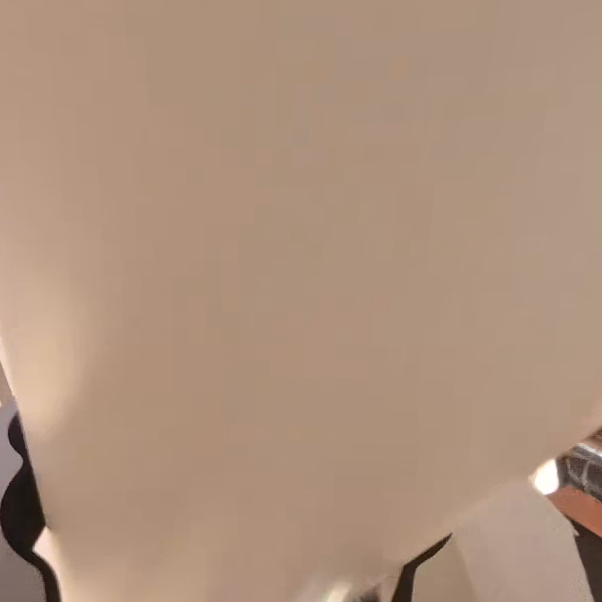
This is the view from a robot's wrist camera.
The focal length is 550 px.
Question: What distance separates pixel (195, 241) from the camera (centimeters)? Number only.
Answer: 4.3

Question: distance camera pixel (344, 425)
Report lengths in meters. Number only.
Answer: 0.051

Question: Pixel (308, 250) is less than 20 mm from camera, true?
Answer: no

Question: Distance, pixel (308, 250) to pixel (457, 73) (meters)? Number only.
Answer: 0.013

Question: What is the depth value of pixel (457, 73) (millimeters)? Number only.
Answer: 36

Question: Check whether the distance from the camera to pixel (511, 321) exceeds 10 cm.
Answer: no

